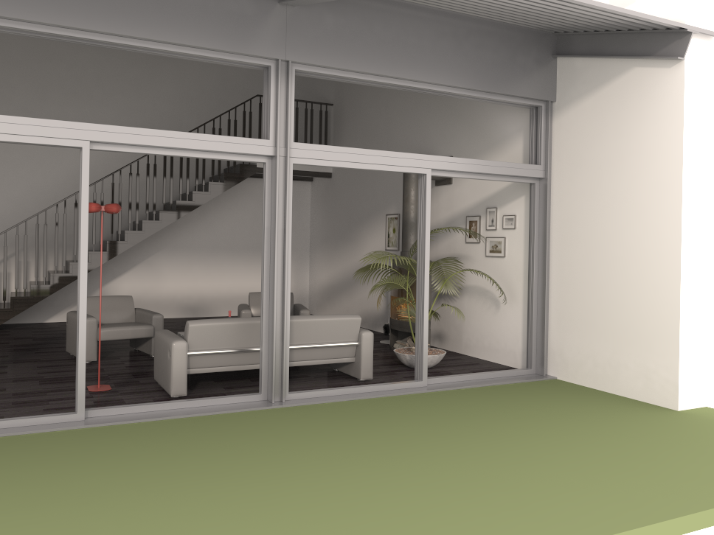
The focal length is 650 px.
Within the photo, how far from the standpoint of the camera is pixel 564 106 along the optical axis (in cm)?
712

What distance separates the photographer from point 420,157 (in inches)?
256

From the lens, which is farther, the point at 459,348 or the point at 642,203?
the point at 459,348

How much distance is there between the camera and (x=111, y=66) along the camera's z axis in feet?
40.4

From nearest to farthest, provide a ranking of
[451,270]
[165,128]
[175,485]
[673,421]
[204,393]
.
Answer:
1. [175,485]
2. [673,421]
3. [204,393]
4. [451,270]
5. [165,128]

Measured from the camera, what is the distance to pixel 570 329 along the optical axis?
7081mm

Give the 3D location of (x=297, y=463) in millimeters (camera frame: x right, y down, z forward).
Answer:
(-390, 1287, 4331)

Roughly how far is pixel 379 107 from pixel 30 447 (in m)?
7.79

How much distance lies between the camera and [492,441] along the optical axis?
493 centimetres

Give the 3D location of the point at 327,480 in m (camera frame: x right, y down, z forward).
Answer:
(-0.18, 1.30, 4.04)

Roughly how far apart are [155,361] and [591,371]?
446cm

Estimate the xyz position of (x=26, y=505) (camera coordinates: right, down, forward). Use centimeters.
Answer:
(-178, 129, 357)

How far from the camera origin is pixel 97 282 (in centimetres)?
1146

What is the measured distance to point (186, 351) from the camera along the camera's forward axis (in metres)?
5.99

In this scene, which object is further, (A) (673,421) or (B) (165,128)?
(B) (165,128)

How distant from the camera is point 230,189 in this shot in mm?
12488

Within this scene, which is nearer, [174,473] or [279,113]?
[174,473]

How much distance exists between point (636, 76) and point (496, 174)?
1637 mm

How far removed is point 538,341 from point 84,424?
475 cm

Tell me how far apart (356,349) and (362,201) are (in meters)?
4.81

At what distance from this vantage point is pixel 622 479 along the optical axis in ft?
13.7

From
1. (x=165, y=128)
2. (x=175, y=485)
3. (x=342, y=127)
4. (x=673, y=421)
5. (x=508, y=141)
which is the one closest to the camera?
(x=175, y=485)

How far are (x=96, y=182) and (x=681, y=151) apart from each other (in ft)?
27.8
